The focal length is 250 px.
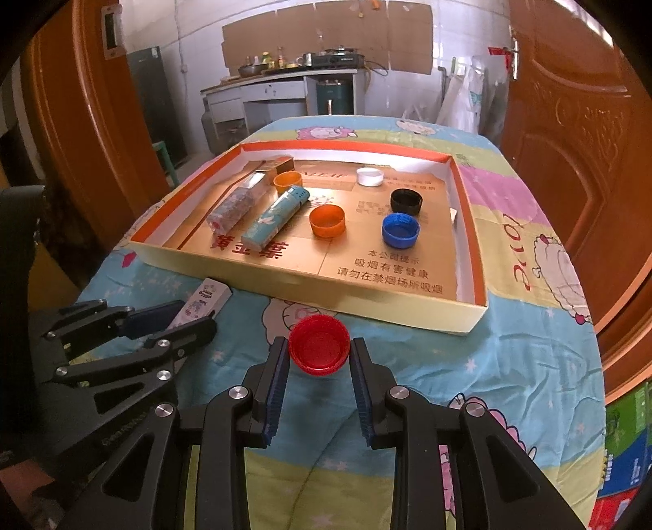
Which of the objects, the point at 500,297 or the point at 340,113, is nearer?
the point at 500,297

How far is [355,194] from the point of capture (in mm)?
243

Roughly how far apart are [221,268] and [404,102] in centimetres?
206.0

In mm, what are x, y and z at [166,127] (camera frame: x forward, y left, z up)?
(1927, 1641, 1605)

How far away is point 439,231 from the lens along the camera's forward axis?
0.201 metres

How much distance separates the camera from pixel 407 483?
0.042 m

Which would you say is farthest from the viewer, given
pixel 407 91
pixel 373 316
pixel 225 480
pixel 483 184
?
pixel 407 91

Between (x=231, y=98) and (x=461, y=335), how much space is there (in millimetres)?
2043

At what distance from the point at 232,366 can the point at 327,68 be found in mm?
1710

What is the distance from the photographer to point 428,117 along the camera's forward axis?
1.476 metres

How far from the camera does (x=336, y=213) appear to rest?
0.698 ft

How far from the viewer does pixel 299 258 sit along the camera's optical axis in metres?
0.198

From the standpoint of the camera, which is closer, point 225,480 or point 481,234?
point 225,480

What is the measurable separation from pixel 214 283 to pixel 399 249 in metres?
0.146

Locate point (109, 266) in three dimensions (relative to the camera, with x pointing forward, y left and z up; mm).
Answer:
(221, 254, 15)

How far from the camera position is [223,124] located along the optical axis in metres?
1.685

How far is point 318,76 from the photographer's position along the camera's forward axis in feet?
4.239

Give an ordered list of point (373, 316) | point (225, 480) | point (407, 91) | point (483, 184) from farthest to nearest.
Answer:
point (407, 91), point (483, 184), point (373, 316), point (225, 480)

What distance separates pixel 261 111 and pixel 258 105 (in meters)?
0.060

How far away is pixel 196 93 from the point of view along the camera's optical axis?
1851 millimetres

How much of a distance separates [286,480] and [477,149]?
1.807 ft

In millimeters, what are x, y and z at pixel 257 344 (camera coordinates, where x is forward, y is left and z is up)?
(153, 41, -42)
